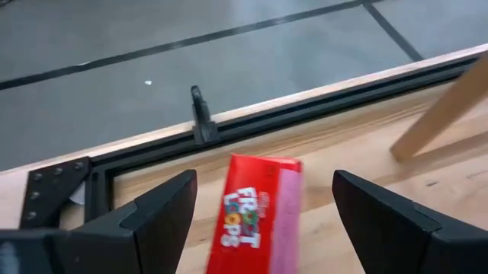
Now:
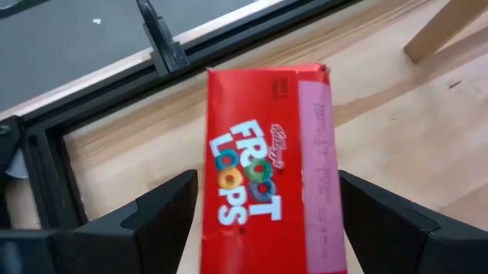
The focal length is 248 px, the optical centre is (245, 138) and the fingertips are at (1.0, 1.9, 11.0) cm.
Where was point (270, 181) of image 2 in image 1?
[255, 224]
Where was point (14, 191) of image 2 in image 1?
[69, 213]
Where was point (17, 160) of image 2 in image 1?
[79, 190]
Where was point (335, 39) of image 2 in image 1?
[332, 135]
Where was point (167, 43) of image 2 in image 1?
[206, 120]
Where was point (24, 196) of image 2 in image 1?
[75, 218]
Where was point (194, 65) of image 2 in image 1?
[223, 139]
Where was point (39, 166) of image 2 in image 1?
[94, 197]
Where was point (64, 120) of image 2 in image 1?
[119, 166]
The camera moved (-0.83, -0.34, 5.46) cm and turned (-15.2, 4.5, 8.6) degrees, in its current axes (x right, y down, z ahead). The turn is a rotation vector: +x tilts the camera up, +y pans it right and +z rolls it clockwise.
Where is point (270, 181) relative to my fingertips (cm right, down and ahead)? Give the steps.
In image 1: (255, 224)
Lens distortion: small
Corrected for the turn = (255, 224) rotated by (15.2, -4.5, -8.6) degrees = (243, 154)
Shift in x = 243 - 270 = -27 px
Pixels from centre = 243 - 245 = -2 px
Depth = (focal length * move right - pixels from centre * move ahead) / shift = (248 * (-0.83) - (-2) * 5.46) / (-27) = (-205.84 - (-10.92)) / (-27) = -194.92 / (-27) = 7.2 cm
Right of the camera = (x - centre x) * depth / focal length = (270 - 245) * 7.2 / 248 = 0.7 cm
Down from the camera = (y - centre y) * depth / focal length = (181 - 138) * 7.2 / 248 = 1.2 cm
Offset = (right, down, depth) - fingertips = (0.7, 1.2, 7.2) - (1.0, 1.9, 11.0) = (-0.3, -0.7, -3.8) cm
Would the fingertips close on that exact spot? no
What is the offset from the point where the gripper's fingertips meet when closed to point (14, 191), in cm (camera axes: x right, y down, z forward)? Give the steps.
In image 1: (69, 213)
Lens distortion: small
Corrected for the turn = (69, 213) rotated by (15.2, -4.5, -8.6) degrees = (58, 174)
Shift in x = 58 - 14 = 44 px
Pixels from centre = 58 - 245 = -187 px
Depth = (focal length * move right - pixels from centre * move ahead) / shift = (248 * (-0.83) - (-187) * 5.46) / 44 = (-205.84 - (-1021.02)) / 44 = 815.18 / 44 = 18.5 cm
Right of the camera: about -17.5 cm
Down from the camera: about 4.0 cm
Offset = (right, down, depth) - fingertips = (-17.5, 4.0, 18.5) - (1.0, 1.9, 11.0) = (-18.5, 2.1, 7.5) cm
Would the fingertips close on that exact spot? no
